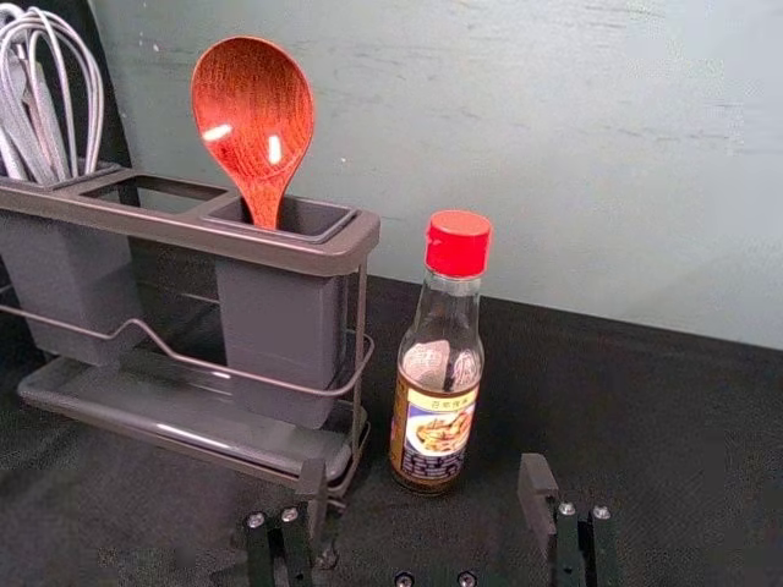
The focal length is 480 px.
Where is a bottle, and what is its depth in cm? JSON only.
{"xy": [437, 380], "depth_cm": 24.3}
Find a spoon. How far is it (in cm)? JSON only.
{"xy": [255, 121], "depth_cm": 24.5}
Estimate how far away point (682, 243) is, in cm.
72.5
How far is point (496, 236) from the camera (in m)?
0.794
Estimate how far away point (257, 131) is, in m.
0.246
